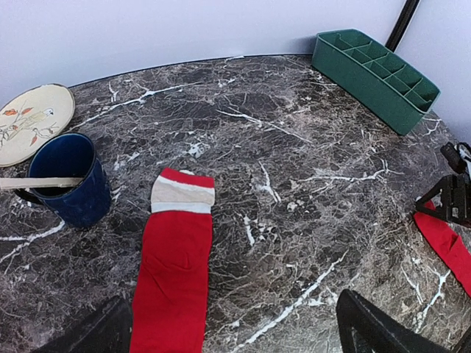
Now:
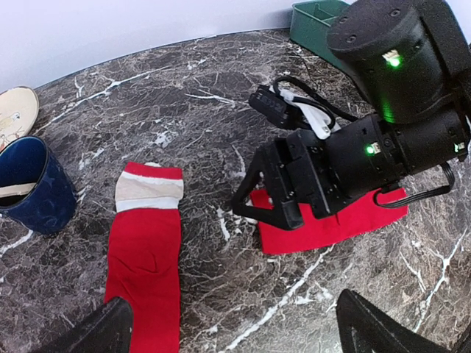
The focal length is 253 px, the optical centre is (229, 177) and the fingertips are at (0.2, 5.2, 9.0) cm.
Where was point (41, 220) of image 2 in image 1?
[78, 214]
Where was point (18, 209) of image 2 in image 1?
[62, 200]
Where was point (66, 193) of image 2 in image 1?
[105, 191]
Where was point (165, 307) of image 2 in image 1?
[193, 301]
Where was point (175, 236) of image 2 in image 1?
[206, 238]
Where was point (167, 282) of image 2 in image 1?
[197, 279]
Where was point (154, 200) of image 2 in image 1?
[188, 204]
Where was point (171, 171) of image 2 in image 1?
[203, 180]
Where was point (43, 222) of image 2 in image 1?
[79, 215]
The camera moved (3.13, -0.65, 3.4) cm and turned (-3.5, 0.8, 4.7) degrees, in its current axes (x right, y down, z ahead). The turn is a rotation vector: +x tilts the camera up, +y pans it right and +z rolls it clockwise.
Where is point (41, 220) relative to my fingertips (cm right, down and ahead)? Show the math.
In image 1: (78, 214)
Lens distortion: too large to triangulate
Depth by eye: about 21.4 cm
Right of the camera: about -19.9 cm
Down from the camera: about 4.6 cm
From the fingertips = (right, down, depth) - fingertips = (-19.9, 4.6, 21.4) - (0.2, 5.2, 9.0) = (-20.1, -0.6, 12.4) cm
Would the fingertips close on that exact spot? no
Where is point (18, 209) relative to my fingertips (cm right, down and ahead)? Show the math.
In image 1: (62, 200)
Lens distortion: too large to triangulate
Depth by eye: about 18.0 cm
Right of the camera: about -19.9 cm
Down from the camera: about 3.0 cm
From the fingertips = (right, down, depth) - fingertips = (-19.9, 3.0, 18.0) - (0.2, 5.2, 9.0) = (-20.1, -2.2, 9.0) cm
Would the fingertips close on that exact spot? no
